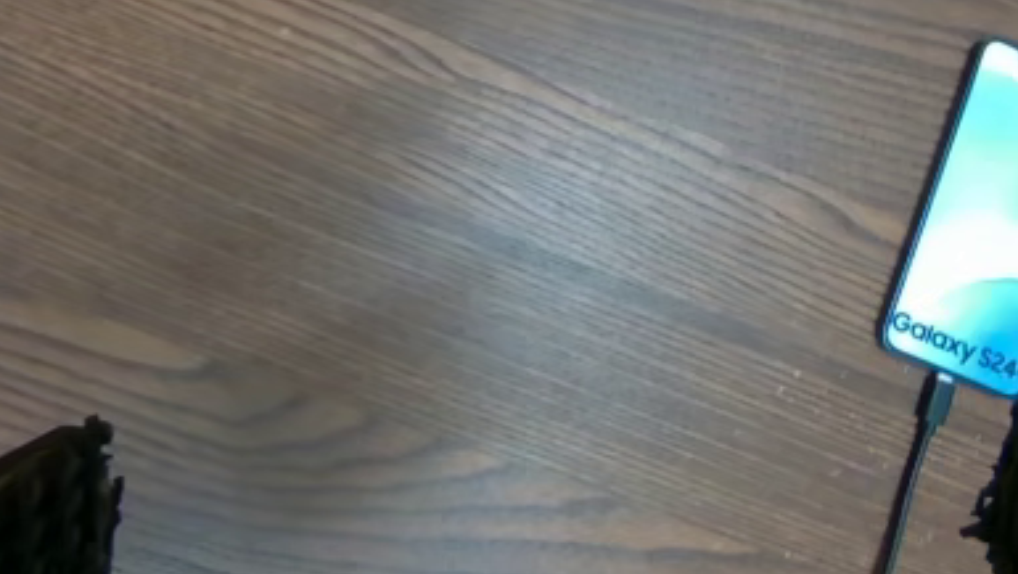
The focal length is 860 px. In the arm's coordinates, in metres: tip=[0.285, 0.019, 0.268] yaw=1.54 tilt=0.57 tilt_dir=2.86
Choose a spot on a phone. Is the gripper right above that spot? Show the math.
Phone: at (998, 220)
Where the gripper would land: (423, 310)
Offset right in the picture ≈ 0.264 m
Offset up in the picture ≈ 0.042 m
Picture right, in the arm's axes = (cos(yaw), sin(yaw)) = (cos(1.54), sin(1.54)) = (0.031, 1.000)
Picture up, in the arm's axes = (-sin(yaw), cos(yaw)) = (-1.000, 0.031)
Move = offset right × picture right + offset up × picture up = 0.264 × (0.031, 1.000) + 0.042 × (-1.000, 0.031) = (-0.034, 0.265) m
Goal = tip + move = (0.285, 0.019) + (-0.034, 0.265) = (0.251, 0.284) m
Length of the move = √((-0.034)² + 0.265²) = 0.267 m
Lined up (within 0.02 m)? 0.267 ≥ 0.02, so no
